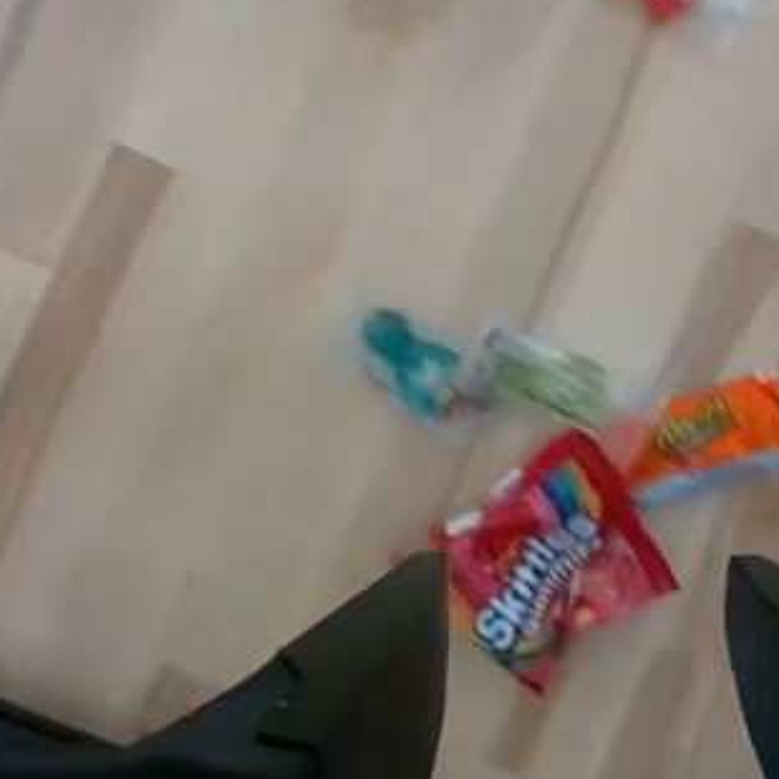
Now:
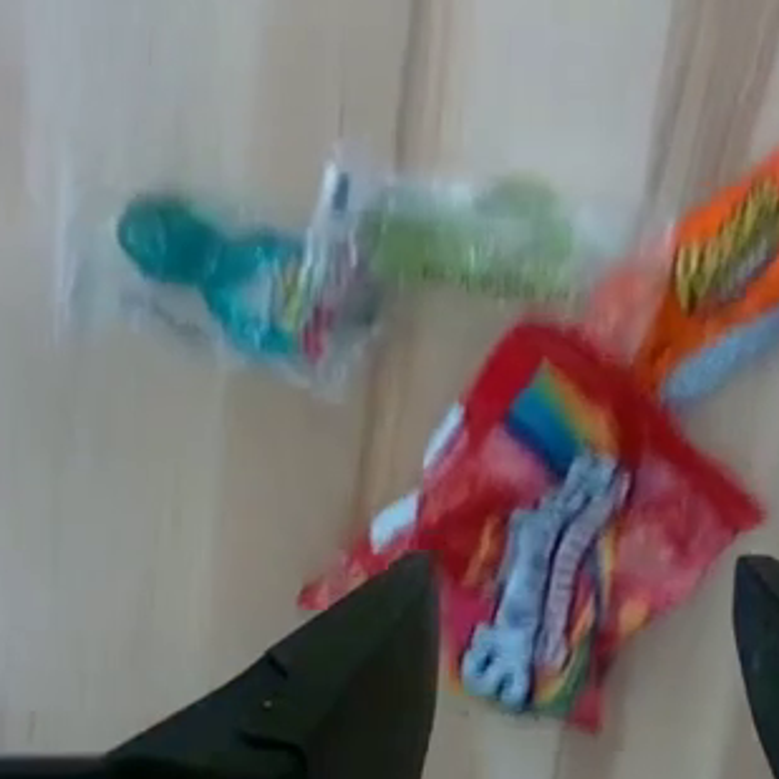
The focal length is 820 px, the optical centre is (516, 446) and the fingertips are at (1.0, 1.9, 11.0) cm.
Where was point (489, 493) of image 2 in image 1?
[522, 521]
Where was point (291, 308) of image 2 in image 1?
[443, 389]
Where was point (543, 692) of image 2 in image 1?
[520, 646]
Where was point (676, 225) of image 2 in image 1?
[666, 404]
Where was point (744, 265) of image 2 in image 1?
[698, 437]
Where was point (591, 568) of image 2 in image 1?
[567, 585]
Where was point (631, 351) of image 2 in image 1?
[623, 466]
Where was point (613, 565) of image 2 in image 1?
[579, 588]
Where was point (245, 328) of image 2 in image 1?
[414, 393]
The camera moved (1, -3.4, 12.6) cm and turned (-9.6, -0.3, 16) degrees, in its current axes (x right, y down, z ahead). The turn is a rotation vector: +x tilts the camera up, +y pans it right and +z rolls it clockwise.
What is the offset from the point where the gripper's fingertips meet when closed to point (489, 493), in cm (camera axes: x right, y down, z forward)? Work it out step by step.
In image 1: (522, 521)
Lens distortion: small
Without the rotation = (522, 521) rotated by (9.6, 0.3, -16) degrees = (528, 380)
Disparity in y = 380 - 493 = -113 px
Pixels from centre = 380 - 446 = -66 px
Depth = (focal length * move down - pixels from centre * move ahead) / disparity = (820 * (-3.4) - (-66) * 12.6) / (-113) = (-2788 - (-831.6)) / (-113) = -1956.4 / (-113) = 17.3 cm
Right of the camera = (x - centre x) * depth / focal length = (489 - 516) * 17.3 / 820 = -0.6 cm
Down from the camera = (y - centre y) * depth / focal length = (493 - 446) * 17.3 / 820 = 1.0 cm
Offset = (right, down, depth) - fingertips = (-0.6, 1.0, 17.3) - (1.0, 1.9, 11.0) = (-1.6, -0.9, 6.3) cm
Is that point where the fingertips would close? no
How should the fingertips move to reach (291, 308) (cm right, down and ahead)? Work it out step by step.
In image 1: (443, 389)
Lens distortion: small
Without the rotation = (443, 389) rotated by (9.6, 0.3, -16) degrees = (413, 272)
Disparity in x = 413 - 291 = 122 px
Pixels from centre = 413 - 516 = -103 px
Depth = (focal length * move right - pixels from centre * move ahead) / disparity = (820 * 1 - (-103) * 12.6) / 122 = (820 - (-1297.8)) / 122 = 2117.8 / 122 = 17.4 cm
Right of the camera = (x - centre x) * depth / focal length = (291 - 516) * 17.4 / 820 = -4.8 cm
Down from the camera = (y - centre y) * depth / focal length = (308 - 446) * 17.4 / 820 = -2.9 cm
Offset = (right, down, depth) - fingertips = (-4.8, -2.9, 17.4) - (1.0, 1.9, 11.0) = (-5.8, -4.8, 6.4) cm
Is that point where the fingertips would close? no
